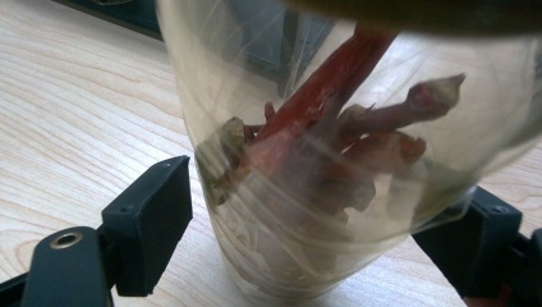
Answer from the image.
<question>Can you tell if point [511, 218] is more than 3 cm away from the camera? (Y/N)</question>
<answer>Y</answer>
